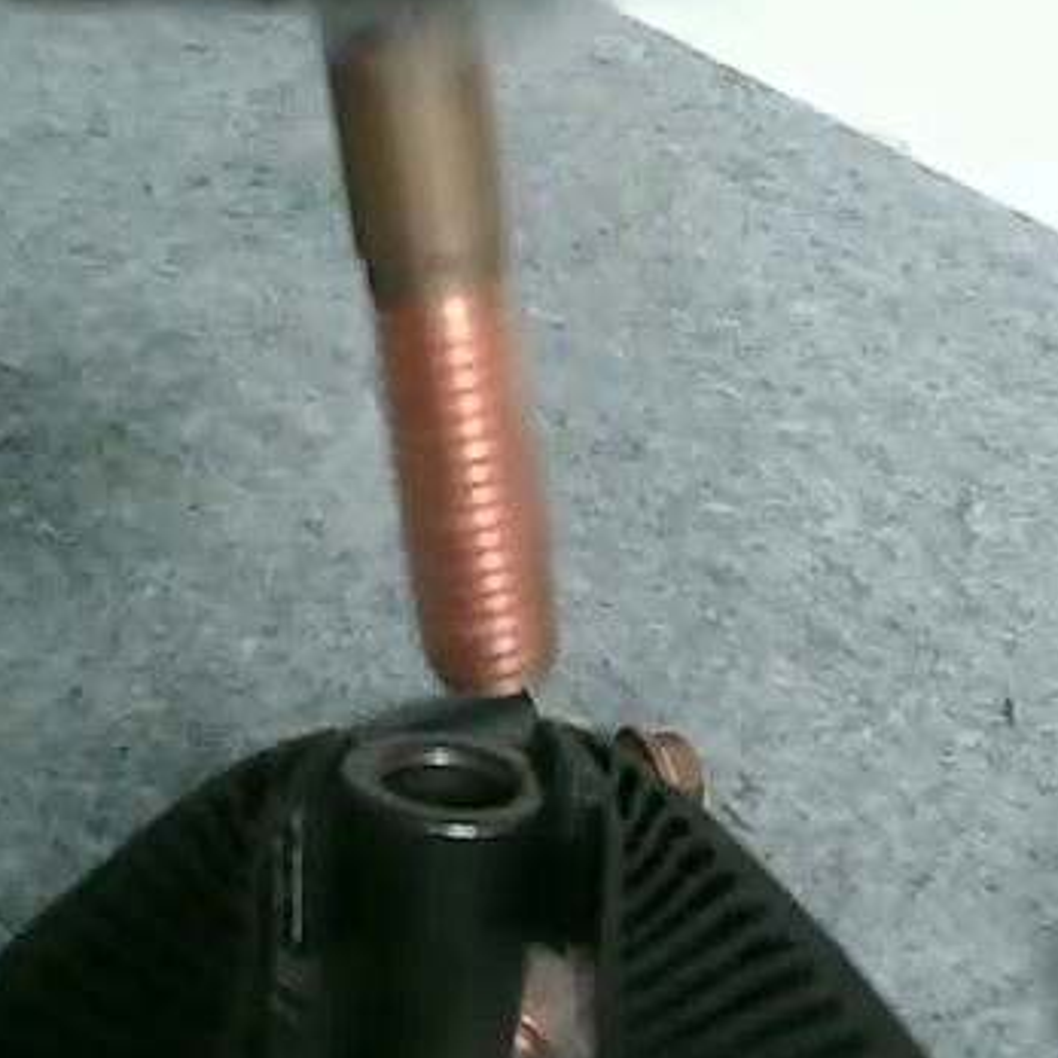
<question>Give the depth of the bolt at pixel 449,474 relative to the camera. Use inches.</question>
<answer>The depth is 3.7 in.</answer>
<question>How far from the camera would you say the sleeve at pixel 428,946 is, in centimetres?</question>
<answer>Depth: 10.6 cm.</answer>
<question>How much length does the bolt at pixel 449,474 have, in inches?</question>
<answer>Approximately 1.9 in.</answer>
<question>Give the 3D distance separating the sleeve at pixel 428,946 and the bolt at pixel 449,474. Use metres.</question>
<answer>roughly 0.038 m</answer>
